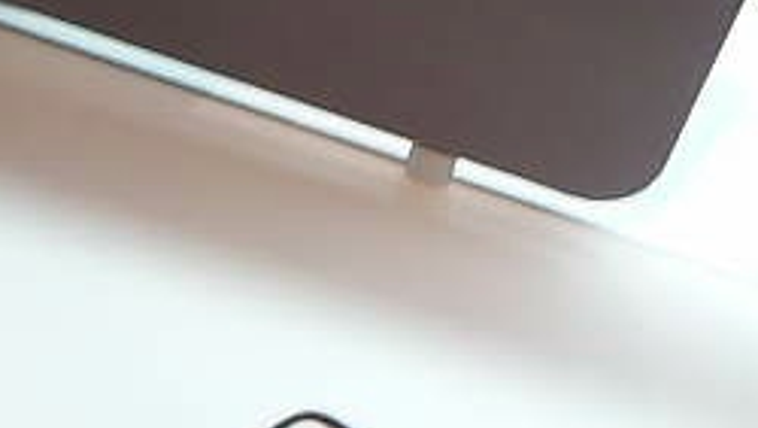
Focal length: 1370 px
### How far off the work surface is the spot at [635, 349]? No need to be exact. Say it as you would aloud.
zero centimetres

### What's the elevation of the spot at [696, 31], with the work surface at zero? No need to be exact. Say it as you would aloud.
thirteen centimetres

